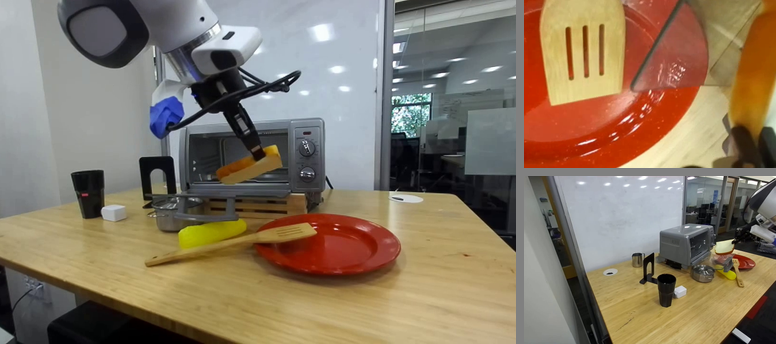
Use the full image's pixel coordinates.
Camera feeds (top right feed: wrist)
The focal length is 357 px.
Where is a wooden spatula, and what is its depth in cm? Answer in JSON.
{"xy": [585, 47], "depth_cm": 25.8}
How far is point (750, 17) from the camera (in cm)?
35.6
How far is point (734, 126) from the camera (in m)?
0.17
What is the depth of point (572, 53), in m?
0.26
